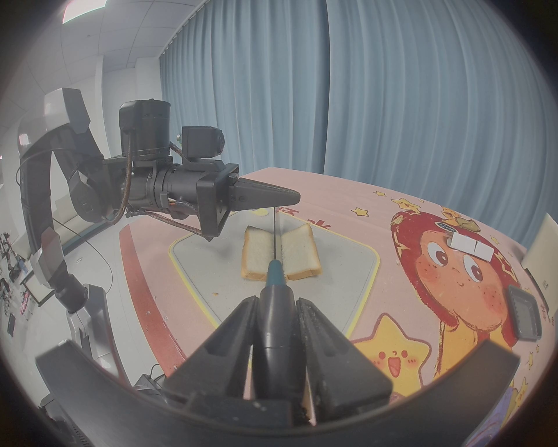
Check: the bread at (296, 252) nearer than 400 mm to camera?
Yes.
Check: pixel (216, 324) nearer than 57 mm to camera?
No.
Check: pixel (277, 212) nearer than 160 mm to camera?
No.
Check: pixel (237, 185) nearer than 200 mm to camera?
Yes.
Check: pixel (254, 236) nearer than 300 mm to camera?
Yes.
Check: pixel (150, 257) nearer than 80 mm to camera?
No.
